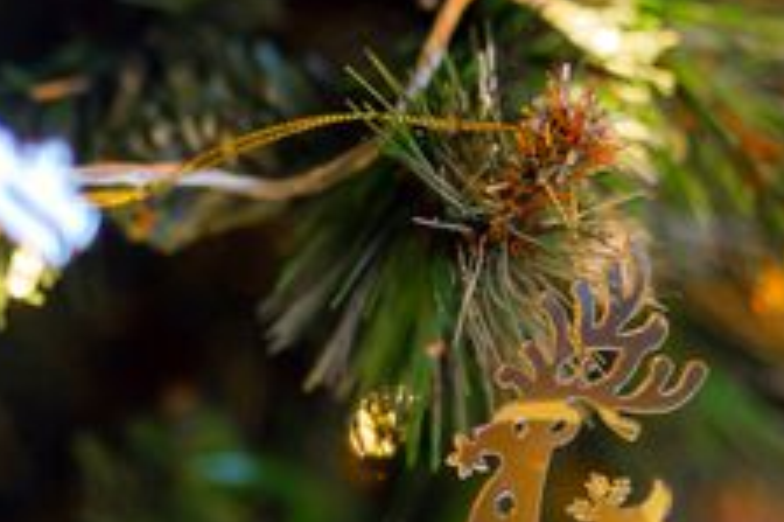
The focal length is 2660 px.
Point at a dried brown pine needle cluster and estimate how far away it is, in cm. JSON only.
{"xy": [551, 162], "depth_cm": 46.1}
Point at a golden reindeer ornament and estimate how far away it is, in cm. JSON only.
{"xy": [607, 513], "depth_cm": 47.6}
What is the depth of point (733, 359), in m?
0.68
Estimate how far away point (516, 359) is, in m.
0.47
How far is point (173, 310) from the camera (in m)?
0.70
